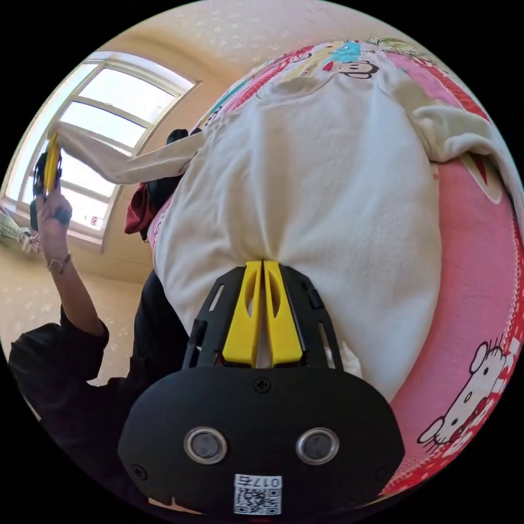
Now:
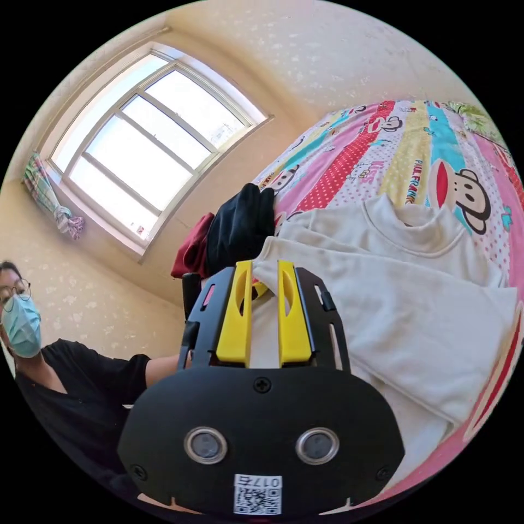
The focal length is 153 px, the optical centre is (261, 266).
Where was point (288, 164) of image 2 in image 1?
[214, 109]
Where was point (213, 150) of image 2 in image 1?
[148, 125]
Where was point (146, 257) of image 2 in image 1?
[105, 245]
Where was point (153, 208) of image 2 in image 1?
[102, 196]
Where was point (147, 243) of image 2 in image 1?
[103, 231]
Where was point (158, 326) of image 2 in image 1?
[134, 308]
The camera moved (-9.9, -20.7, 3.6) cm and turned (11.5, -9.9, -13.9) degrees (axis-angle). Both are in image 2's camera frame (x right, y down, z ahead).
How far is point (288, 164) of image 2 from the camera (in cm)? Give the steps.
Match in image 1: (214, 109)
Lens distortion: too large to triangulate
Estimated depth: about 68.4 cm
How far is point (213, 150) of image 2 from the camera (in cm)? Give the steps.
Match in image 1: (148, 125)
Lens distortion: too large to triangulate
Estimated depth: about 119.8 cm
